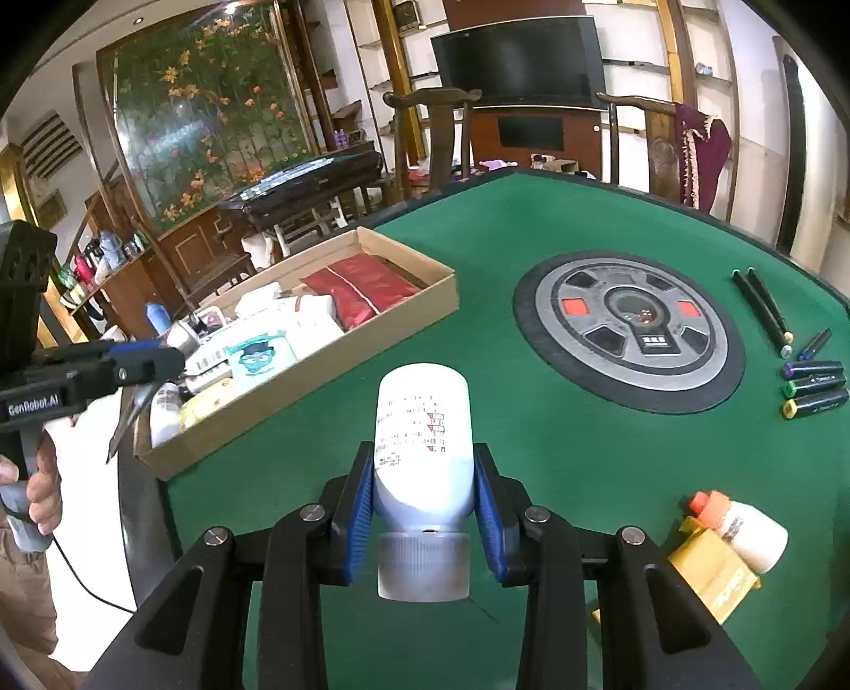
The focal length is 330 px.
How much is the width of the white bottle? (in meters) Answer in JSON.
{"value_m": 0.031}
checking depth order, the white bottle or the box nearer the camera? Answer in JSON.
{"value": "white bottle"}
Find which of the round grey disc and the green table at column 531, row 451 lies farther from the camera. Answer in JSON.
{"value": "round grey disc"}
